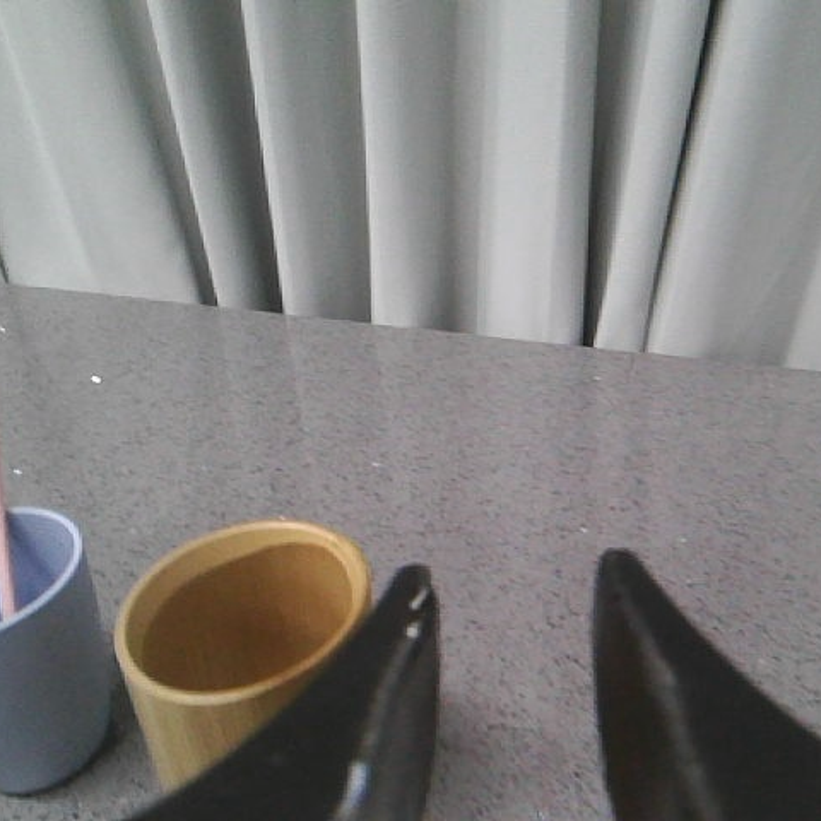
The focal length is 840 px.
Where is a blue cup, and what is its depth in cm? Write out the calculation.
Position in the image: (38, 666)
Endpoints: (39, 508), (39, 789)
Apparent span = 789 - 508 = 281 px
True span ≈ 11.5 cm
Depth = focal length * true span / apparent span = 840 * 11.5 / 281 = 34.4 cm
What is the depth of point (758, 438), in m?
0.589
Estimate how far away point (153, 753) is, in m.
0.275
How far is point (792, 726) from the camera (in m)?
0.073
